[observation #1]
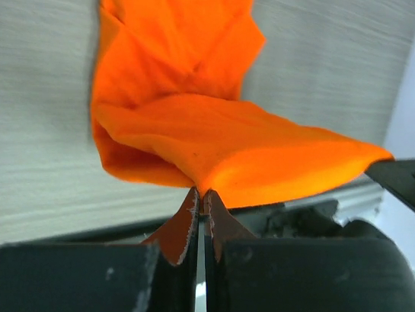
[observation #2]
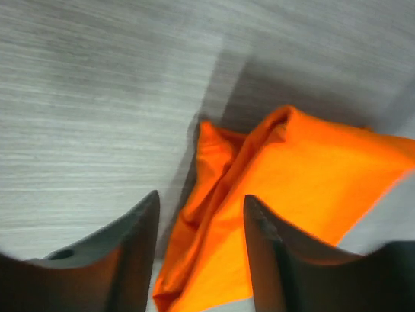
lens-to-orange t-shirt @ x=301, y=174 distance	19.4 cm.
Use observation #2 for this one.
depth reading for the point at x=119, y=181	21.2 cm.
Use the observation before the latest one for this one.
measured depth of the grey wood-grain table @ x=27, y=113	26.7 cm.
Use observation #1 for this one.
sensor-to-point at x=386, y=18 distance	53.4 cm.
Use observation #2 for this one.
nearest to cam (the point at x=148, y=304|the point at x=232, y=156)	The point at x=232, y=156.
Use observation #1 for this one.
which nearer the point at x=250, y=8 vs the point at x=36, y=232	The point at x=36, y=232.
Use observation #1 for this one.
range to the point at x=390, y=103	63.3 cm.
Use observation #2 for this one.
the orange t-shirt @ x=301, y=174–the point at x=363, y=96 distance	11.1 cm.
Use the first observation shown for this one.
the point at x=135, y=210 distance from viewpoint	35.7 cm.
